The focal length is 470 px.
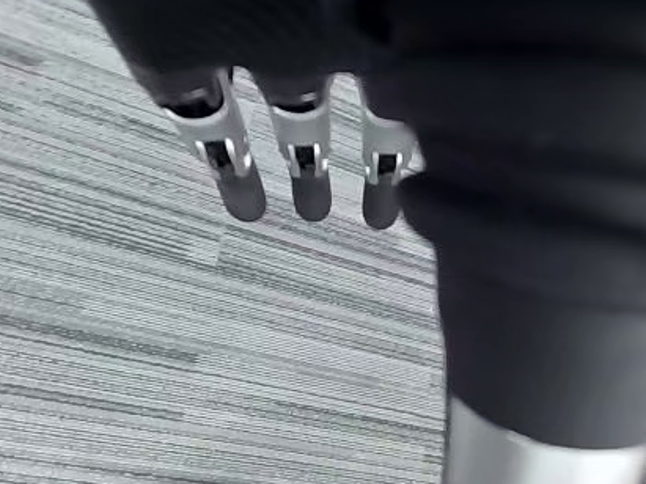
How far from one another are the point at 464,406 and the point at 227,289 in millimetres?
592

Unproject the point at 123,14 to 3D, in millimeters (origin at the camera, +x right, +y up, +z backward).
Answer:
(-27, 31, -74)

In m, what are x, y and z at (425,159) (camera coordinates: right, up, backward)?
(0.014, 0.011, -0.063)

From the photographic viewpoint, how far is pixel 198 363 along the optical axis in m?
0.601

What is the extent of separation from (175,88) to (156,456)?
0.554m

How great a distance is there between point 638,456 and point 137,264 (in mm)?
622

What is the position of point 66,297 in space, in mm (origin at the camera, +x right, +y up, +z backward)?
(-296, -68, -592)

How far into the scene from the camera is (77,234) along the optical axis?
61.7cm

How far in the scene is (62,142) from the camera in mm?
647

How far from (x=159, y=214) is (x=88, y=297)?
0.433 feet

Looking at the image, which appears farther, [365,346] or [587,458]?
[365,346]

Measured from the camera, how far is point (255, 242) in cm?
66.8

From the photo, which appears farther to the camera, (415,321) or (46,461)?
(415,321)

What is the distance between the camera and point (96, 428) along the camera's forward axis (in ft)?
1.823

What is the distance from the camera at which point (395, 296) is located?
693 mm

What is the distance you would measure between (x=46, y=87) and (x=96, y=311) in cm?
28.9

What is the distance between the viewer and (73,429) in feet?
1.808

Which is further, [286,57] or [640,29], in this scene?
[286,57]

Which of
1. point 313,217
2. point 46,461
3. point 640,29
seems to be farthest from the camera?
point 46,461

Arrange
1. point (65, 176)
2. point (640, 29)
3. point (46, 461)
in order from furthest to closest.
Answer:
point (65, 176)
point (46, 461)
point (640, 29)

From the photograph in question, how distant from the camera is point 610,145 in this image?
0.149ft

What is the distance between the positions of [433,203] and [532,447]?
0.036 meters

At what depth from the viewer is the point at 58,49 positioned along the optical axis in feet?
2.246
